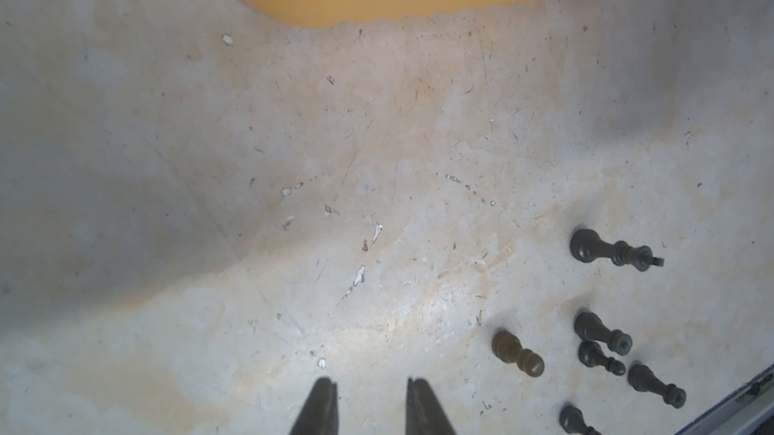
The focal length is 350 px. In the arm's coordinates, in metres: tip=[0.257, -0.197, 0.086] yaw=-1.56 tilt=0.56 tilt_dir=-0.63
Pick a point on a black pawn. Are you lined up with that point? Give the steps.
Black pawn: pixel (572, 418)
Spot straight below the gripper: (303, 296)
Gap right in the image ≈ 0.166 m
Gap up in the image ≈ -0.088 m
Image right, in the arm's axes = (cos(yaw), sin(yaw)) = (cos(-1.56), sin(-1.56)) = (0.011, -1.000)
Image up, in the arm's axes = (-sin(yaw), cos(yaw)) = (1.000, 0.011)
Move = gap right · image right + gap up · image up = 0.166 · (0.011, -1.000) + (-0.088) · (1.000, 0.011) = (-0.086, -0.167) m
Target = tip + move = (0.257, -0.197) + (-0.086, -0.167) = (0.171, -0.364) m
Distance to move = √((-0.086)² + (-0.167)²) = 0.188 m
Lined up (within 0.02 m)? 0.188 ≥ 0.02, so no
